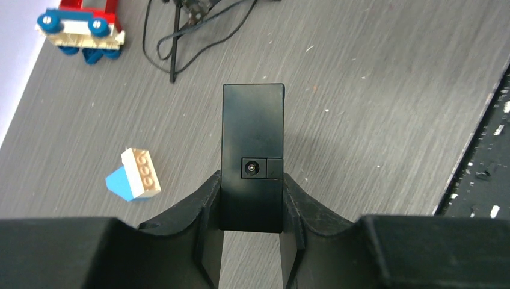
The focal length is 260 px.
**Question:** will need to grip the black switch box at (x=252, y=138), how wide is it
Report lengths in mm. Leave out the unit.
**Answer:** 27

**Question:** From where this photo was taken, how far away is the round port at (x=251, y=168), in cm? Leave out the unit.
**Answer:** 11

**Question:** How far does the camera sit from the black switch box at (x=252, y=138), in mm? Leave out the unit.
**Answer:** 114

